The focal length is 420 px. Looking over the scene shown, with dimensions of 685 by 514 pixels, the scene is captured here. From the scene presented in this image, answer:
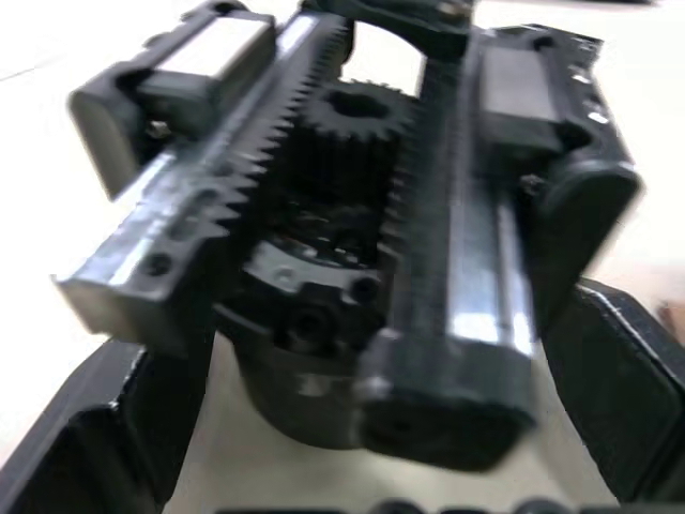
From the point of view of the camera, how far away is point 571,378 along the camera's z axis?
0.253ft

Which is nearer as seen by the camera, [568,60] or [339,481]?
[568,60]

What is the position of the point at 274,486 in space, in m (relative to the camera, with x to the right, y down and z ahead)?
(-0.013, 0.043, 0.078)

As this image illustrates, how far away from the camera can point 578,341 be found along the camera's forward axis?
7.5 cm

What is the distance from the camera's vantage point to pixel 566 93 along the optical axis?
53 millimetres

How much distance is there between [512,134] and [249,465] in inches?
2.86

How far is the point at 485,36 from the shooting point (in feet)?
0.197

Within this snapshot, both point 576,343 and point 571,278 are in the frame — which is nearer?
point 571,278

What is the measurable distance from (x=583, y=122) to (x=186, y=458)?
8.6 cm

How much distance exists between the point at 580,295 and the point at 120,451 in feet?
0.252

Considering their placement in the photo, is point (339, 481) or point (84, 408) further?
point (339, 481)

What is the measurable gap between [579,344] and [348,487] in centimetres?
4.9

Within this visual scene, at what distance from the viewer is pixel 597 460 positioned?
2.74 inches

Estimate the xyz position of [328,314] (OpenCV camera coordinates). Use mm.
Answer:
(-2, 7, 53)

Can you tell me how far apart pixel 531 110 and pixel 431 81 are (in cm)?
1.7

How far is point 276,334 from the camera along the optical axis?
56 mm

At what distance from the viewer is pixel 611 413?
67mm

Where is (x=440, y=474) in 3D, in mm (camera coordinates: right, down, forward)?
(19, 42, 80)

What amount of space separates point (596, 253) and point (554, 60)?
2.7cm

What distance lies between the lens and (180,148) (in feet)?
0.170

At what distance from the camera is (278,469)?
0.080 metres
